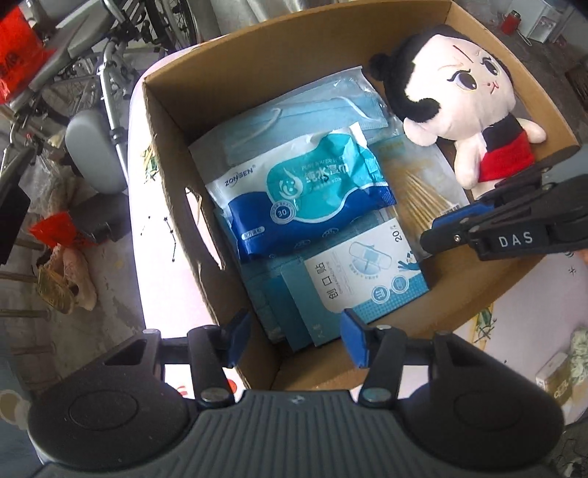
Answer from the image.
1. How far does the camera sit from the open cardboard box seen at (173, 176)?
186 mm.
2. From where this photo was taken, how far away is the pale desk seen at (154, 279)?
272 mm.
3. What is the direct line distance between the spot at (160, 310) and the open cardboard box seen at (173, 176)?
155 mm.
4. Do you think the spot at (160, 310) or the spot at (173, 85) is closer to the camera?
The spot at (173, 85).
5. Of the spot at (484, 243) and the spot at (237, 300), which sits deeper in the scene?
The spot at (237, 300).
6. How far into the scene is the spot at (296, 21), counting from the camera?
189 mm.
